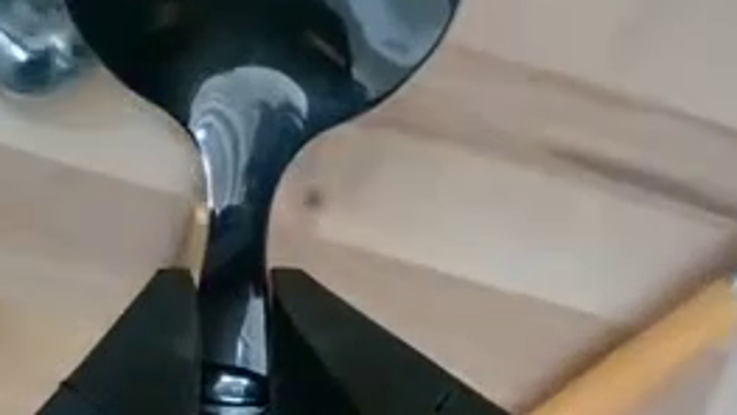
I want to know how far pixel (615,402) is from the camera. Round it. Don't use digits. Answer: twenty-seven centimetres
How far does pixel (474,21) lie from the point of view of this shot? Round it. Don't use digits. Answer: twenty-three centimetres
Between pixel (735,374) and pixel (612,32), what's the distance? Round it. Don't use digits. Answer: ten centimetres
closer to camera: pixel (735,374) or pixel (393,385)? Answer: pixel (393,385)
depth from camera for pixel (346,197)
Round it. Don't use digits. Answer: twenty-four centimetres
